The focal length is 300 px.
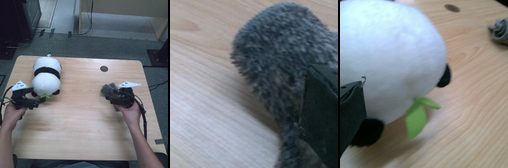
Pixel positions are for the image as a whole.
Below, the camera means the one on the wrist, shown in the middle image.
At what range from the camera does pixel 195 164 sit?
0.17m

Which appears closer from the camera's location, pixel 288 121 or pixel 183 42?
pixel 288 121

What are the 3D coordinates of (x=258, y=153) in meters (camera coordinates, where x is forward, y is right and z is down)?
(0.177, 0.002, 0.039)

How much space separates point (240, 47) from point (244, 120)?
46mm

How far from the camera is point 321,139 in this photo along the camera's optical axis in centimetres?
9.2

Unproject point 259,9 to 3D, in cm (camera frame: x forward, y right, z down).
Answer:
(23.5, 0.4, -5.8)

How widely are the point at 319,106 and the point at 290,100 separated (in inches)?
2.64

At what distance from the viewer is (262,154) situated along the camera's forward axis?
0.18 m

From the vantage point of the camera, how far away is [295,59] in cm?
14.8

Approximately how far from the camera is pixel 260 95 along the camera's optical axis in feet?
0.56

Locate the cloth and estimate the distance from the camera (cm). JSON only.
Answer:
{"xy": [295, 47], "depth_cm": 14.9}

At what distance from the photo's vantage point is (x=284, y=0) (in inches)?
9.41

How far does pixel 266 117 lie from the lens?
0.19 meters

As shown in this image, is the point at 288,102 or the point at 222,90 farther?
the point at 222,90

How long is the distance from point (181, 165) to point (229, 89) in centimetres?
5.7

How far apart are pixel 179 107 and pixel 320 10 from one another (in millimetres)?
128

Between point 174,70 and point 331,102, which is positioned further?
point 174,70

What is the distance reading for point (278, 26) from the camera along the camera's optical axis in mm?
158
